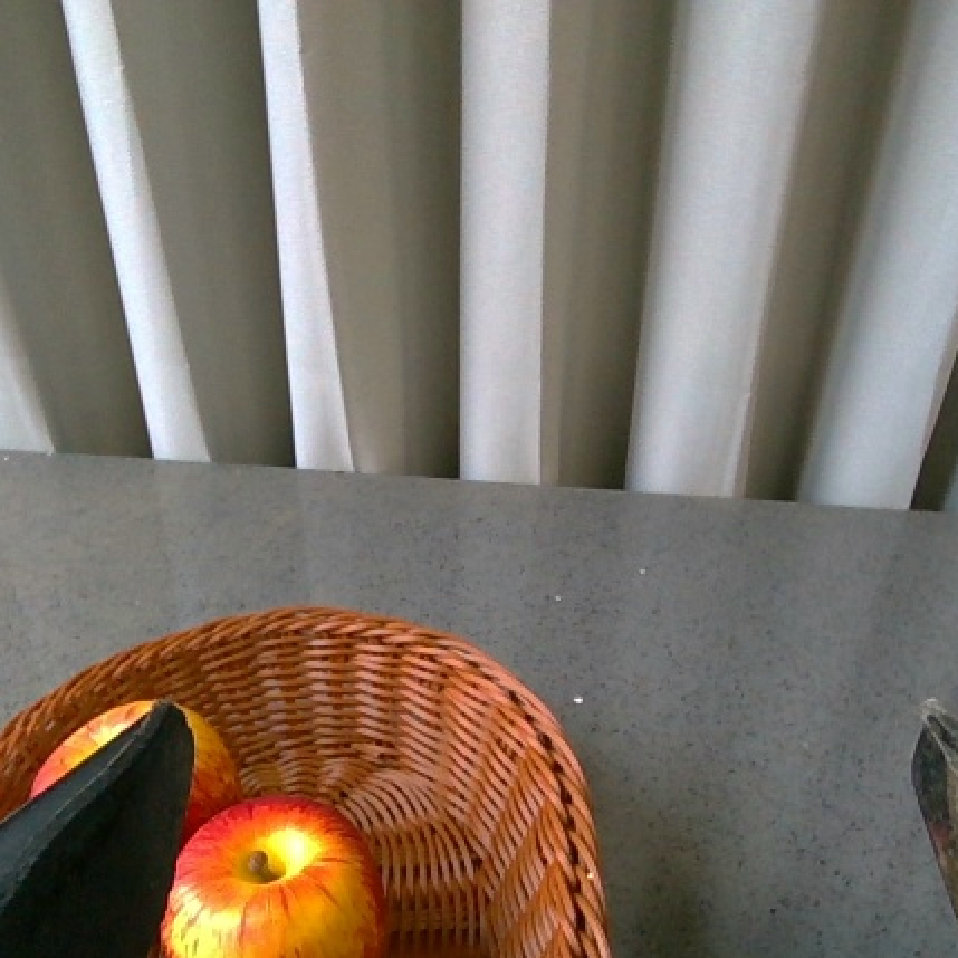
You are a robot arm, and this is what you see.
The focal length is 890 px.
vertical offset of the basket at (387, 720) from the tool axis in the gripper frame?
down by 20.2 centimeters
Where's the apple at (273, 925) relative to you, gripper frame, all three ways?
left by 6.4 centimeters, down by 15.7 centimeters, forward by 9.2 centimeters
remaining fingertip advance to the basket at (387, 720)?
23.6 centimeters
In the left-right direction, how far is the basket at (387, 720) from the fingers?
left by 4.3 centimeters
